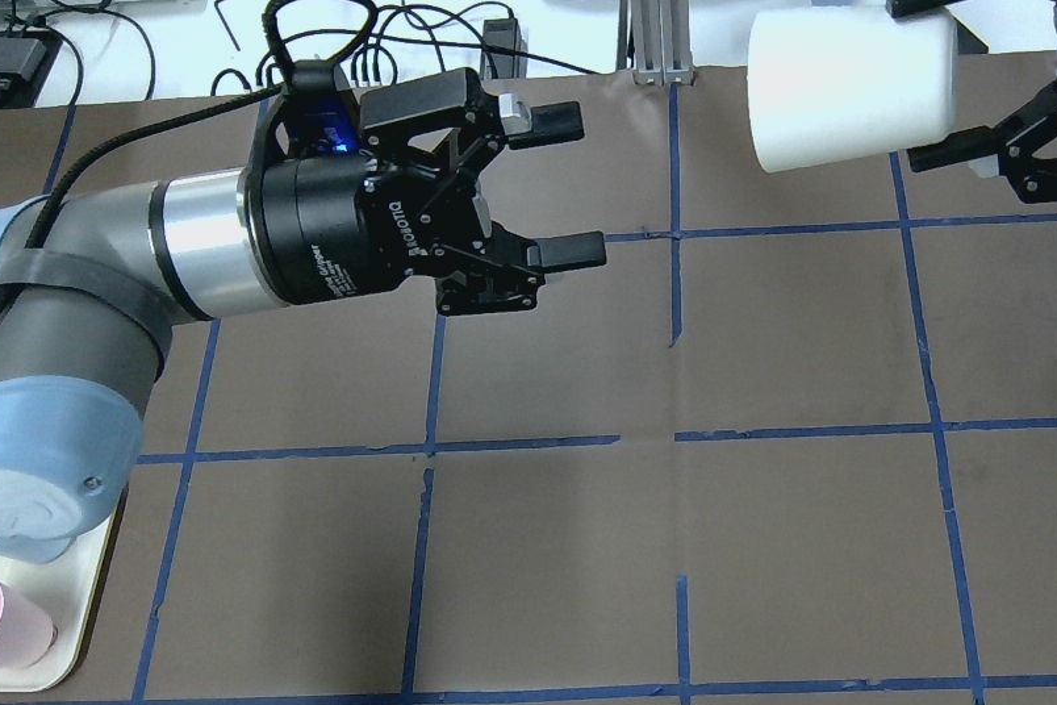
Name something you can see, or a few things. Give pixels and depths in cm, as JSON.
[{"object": "aluminium frame post", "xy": [661, 8], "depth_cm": 97.3}]
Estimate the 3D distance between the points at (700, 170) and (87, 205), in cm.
66.7
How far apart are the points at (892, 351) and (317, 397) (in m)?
0.577
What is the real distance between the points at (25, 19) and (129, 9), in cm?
13.6
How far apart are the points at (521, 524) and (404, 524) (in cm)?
11.2
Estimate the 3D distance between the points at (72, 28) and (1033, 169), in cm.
140.8
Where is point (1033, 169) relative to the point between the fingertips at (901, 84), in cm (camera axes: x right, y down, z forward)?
6.3, 3.5, 0.8
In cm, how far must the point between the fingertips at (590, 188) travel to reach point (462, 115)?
8.8
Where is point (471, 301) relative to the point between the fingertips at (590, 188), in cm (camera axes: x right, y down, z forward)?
-7.4, 5.3, 4.7
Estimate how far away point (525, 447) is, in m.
0.888
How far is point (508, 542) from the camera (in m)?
0.851
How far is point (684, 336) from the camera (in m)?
0.933
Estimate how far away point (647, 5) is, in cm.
96.7
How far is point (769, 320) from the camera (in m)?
0.937
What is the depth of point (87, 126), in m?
1.094
